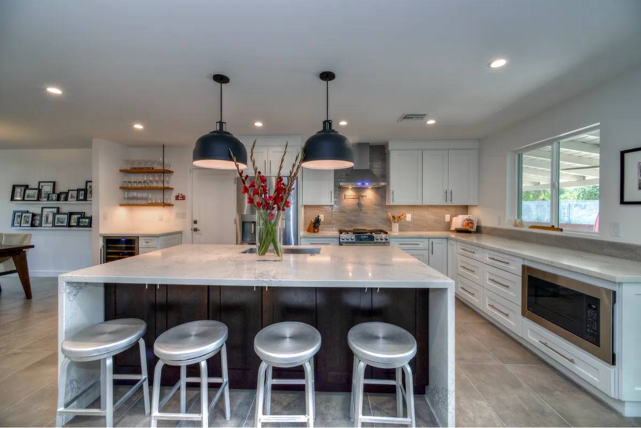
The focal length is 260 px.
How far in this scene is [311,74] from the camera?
6.88 feet

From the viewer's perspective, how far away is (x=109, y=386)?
1.42 m

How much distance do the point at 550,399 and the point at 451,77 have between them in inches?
98.7

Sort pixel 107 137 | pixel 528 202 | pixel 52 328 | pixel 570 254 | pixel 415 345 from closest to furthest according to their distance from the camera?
pixel 415 345 → pixel 570 254 → pixel 52 328 → pixel 528 202 → pixel 107 137

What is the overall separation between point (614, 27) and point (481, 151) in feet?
8.57

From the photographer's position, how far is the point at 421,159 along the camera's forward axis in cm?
415

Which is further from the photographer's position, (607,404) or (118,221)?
(118,221)

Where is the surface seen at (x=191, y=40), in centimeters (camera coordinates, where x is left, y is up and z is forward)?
(85, 114, 169)

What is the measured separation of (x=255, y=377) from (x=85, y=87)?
2.91 m

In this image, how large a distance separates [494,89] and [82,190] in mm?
6524

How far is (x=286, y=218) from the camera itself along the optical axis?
394 cm

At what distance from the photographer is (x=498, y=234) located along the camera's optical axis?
362 cm

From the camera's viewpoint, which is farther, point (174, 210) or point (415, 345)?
point (174, 210)

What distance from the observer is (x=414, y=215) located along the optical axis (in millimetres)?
4523

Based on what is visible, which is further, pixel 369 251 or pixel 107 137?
pixel 107 137

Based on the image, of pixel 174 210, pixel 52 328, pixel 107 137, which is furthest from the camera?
pixel 174 210

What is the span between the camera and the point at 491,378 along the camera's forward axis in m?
1.99

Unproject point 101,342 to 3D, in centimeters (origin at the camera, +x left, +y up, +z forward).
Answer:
(117, -69, 137)

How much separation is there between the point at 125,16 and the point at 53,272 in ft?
18.2

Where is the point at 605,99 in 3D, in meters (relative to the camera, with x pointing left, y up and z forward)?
(-2.47, 0.99, 2.22)

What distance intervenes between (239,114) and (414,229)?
3.32 m

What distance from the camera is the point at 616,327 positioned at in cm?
160

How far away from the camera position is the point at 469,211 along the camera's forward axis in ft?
14.4
